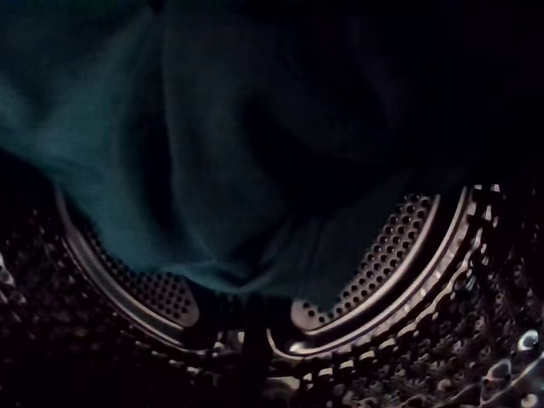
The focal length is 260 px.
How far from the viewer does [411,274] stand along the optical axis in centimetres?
7.7

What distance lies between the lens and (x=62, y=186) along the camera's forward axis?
3.32 inches

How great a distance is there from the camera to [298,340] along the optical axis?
8.5 centimetres

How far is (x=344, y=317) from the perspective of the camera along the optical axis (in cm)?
8.3

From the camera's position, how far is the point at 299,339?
85 mm

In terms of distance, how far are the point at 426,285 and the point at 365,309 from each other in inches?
0.76

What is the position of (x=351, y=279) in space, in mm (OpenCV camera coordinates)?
(23, 22, 82)

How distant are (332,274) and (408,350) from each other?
0.092 feet

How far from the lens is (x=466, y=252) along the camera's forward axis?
70 mm

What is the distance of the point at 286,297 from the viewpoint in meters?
0.085

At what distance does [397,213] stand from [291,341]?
5.4cm

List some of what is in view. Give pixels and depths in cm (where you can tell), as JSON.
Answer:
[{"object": "drum", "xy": [382, 263], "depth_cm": 8.0}, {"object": "teal cloth", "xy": [195, 170]}]

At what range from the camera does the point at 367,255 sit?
0.266 ft

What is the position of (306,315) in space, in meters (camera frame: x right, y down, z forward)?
(0.009, 0.035, 0.086)
